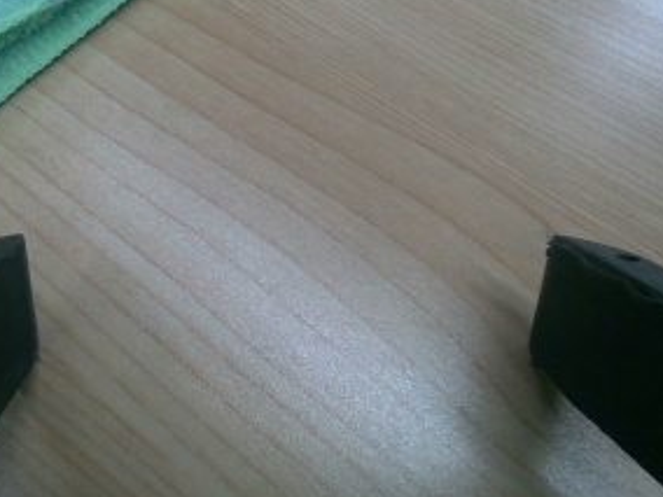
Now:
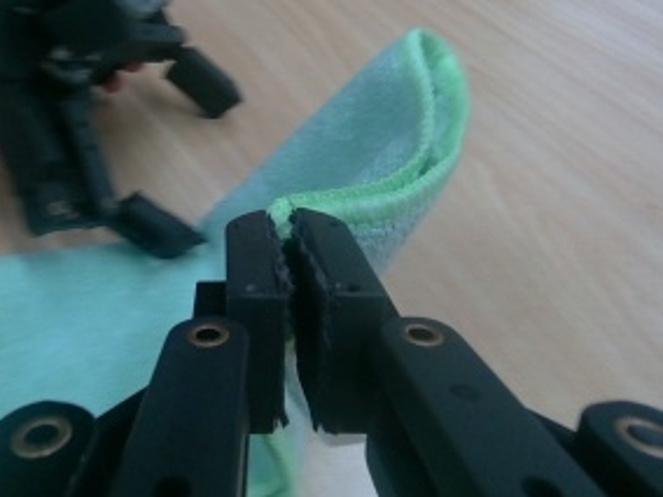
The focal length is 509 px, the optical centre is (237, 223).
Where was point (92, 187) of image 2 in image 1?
moved
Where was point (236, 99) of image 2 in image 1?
out of view
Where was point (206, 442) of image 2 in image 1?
on the gripper
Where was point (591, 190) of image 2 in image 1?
out of view
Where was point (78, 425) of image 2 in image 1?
on the gripper
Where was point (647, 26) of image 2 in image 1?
out of view
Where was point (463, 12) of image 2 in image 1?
out of view
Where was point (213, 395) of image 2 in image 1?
on the gripper
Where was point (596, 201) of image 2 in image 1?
out of view
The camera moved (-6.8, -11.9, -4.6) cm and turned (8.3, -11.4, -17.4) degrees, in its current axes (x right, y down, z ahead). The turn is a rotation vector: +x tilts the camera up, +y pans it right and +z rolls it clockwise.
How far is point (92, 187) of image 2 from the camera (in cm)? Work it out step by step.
Same point in image 1: it moved, so can't triangulate
Depth by eye: about 19.7 cm
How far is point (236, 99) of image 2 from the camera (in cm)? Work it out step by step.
Same point in image 1: out of view, so can't triangulate
Depth by eye: about 27.8 cm
